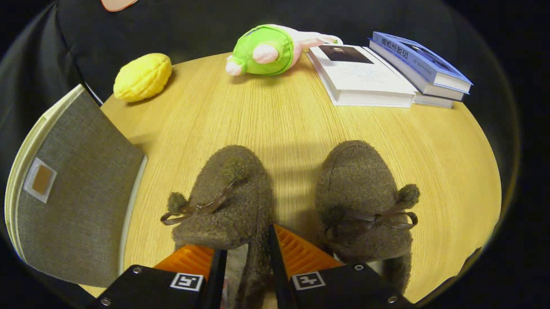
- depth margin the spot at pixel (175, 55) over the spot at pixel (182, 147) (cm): 29
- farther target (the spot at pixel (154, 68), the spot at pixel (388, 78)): spot at pixel (154, 68)
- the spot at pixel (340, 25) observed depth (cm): 46
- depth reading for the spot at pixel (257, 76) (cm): 37
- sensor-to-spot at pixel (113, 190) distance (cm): 17
